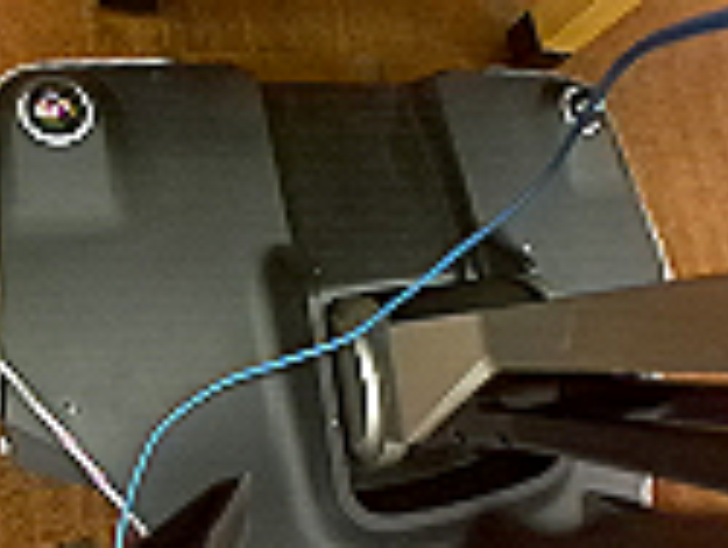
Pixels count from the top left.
The surface at (725,236) has a depth from the camera of 110 centimetres.
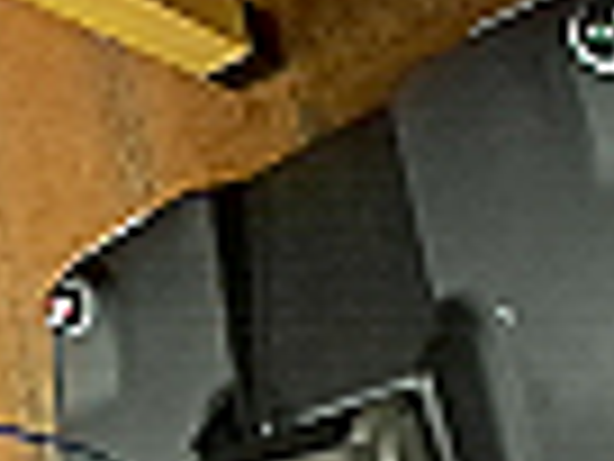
The surface at (428,302) has a depth from the camera of 56 centimetres.
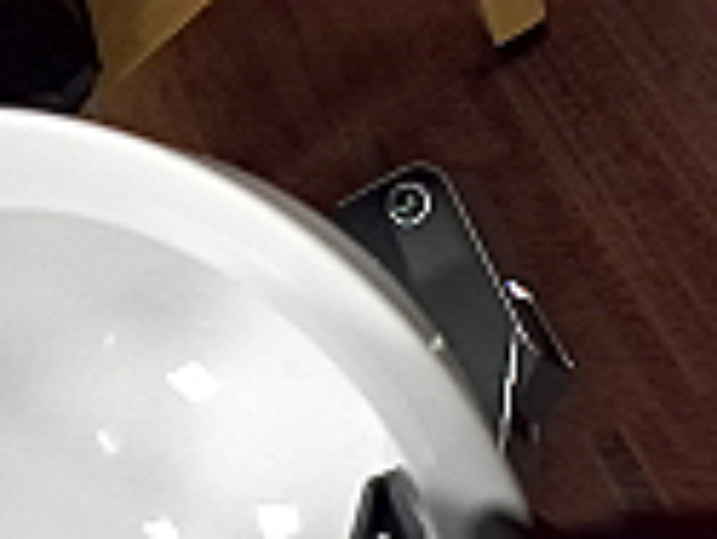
The surface at (645,123) has a depth from the camera of 78 centimetres.
